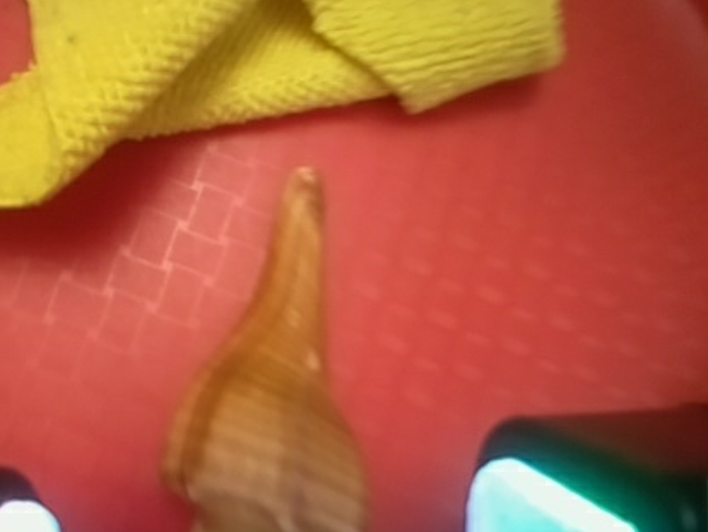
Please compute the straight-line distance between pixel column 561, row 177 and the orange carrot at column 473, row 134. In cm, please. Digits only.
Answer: not visible
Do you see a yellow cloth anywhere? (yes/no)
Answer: yes
